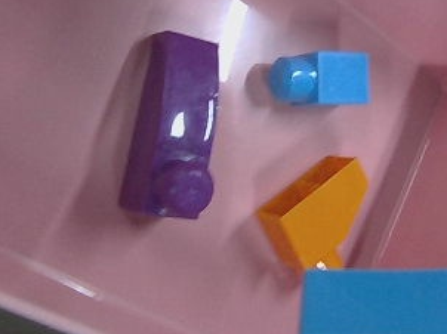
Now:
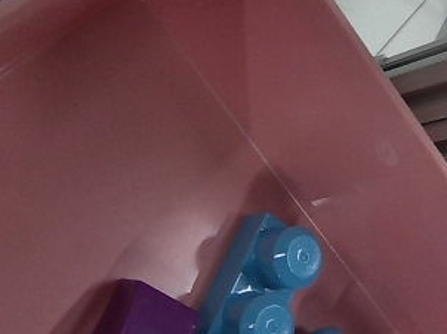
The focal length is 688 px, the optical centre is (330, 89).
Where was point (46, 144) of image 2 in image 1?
out of view
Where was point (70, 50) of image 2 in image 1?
out of view
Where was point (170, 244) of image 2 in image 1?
[182, 0]
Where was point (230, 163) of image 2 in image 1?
out of view
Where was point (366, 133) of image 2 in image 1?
out of view
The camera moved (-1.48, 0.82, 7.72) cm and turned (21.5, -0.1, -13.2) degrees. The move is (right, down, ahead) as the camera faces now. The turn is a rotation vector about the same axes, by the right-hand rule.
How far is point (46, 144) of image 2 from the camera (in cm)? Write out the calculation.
Same point in image 1: out of view, so can't triangulate
Estimated depth: about 28.4 cm
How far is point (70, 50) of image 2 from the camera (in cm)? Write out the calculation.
Same point in image 1: out of view, so can't triangulate
Estimated depth: about 29.7 cm
